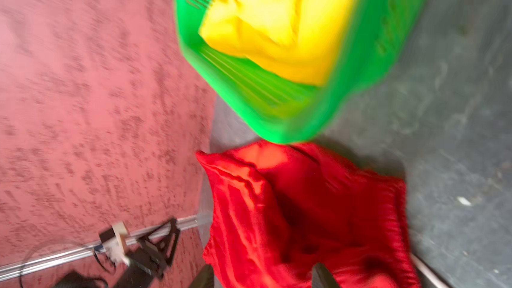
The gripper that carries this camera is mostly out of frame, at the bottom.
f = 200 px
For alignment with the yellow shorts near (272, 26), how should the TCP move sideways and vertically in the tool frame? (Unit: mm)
Right 16 mm and up 110 mm
